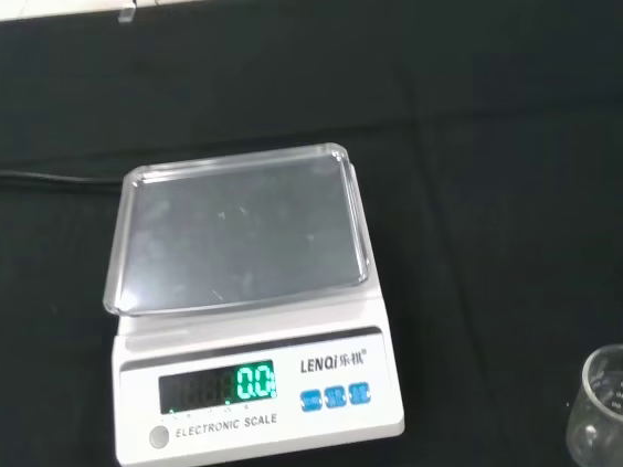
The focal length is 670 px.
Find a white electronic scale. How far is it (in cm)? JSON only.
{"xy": [254, 347], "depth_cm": 45.7}
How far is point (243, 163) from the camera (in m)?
0.565
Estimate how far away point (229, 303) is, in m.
0.466
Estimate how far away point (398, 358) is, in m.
0.499
